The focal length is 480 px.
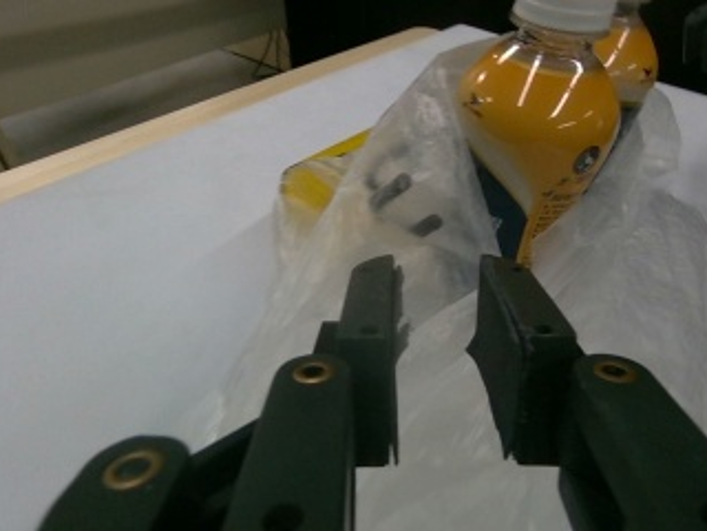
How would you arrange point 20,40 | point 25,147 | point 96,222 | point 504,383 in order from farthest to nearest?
point 25,147, point 20,40, point 96,222, point 504,383

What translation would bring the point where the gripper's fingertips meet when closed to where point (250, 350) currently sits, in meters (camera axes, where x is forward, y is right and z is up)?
(0.126, -0.068, -0.034)

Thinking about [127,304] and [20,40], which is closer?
[127,304]

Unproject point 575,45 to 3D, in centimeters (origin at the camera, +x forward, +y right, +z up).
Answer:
(15.3, 7.4, 7.3)

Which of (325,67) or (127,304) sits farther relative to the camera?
(325,67)

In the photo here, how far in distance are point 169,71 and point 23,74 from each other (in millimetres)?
907

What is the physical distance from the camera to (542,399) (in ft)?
0.250

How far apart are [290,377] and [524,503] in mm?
162

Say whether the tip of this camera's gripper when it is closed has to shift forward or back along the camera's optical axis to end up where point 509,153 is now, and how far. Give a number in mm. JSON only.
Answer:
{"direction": "forward", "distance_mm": 51}

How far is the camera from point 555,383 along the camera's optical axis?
7.5 cm

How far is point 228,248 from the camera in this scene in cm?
29.6

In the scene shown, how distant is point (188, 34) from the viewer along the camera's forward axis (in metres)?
1.623

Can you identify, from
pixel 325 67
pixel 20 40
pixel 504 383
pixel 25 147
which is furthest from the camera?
pixel 25 147

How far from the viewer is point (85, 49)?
1.389 m

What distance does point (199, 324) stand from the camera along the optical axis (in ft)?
0.832

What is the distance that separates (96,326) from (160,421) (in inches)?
2.69

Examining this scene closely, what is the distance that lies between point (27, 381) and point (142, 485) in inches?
8.38

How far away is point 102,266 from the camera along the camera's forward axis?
0.280 metres

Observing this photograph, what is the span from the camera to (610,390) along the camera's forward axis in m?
0.064

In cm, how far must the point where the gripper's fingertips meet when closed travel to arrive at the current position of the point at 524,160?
7.8

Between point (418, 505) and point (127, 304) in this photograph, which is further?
point (127, 304)

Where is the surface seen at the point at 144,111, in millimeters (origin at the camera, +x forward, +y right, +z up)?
(1884, -789, 584)

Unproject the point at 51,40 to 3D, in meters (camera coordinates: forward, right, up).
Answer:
(1.314, -0.786, 0.588)

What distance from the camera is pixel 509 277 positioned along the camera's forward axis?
9.7cm

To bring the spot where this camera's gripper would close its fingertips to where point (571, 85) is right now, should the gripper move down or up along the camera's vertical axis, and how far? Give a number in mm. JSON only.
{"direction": "up", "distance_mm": 68}

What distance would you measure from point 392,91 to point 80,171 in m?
0.277

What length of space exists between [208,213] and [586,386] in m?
0.288
